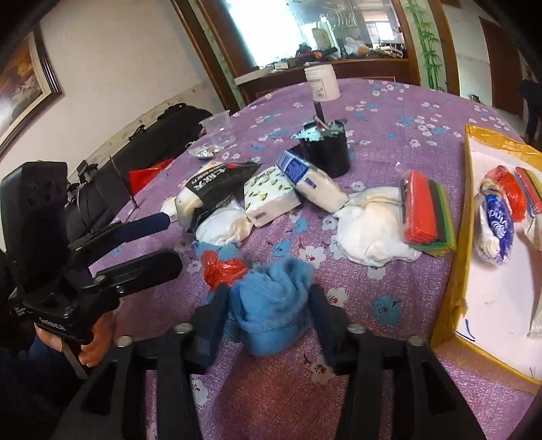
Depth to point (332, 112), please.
It's about 0.404 meters away.
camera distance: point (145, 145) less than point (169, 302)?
no
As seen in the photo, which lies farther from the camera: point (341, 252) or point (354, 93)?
The farther one is point (354, 93).
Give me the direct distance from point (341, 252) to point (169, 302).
My estimate is 0.170 meters.
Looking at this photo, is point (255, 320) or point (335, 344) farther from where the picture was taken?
Point (255, 320), I'd say.
